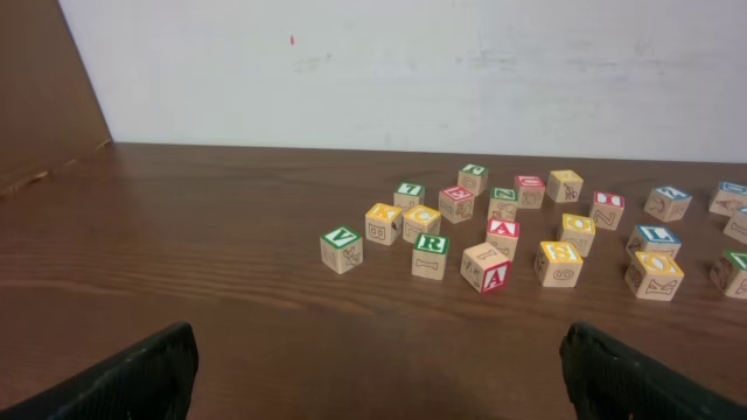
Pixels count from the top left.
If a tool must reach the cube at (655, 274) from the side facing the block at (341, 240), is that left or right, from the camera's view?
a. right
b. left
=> b. left
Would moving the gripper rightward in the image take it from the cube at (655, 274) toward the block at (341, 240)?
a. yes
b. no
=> b. no
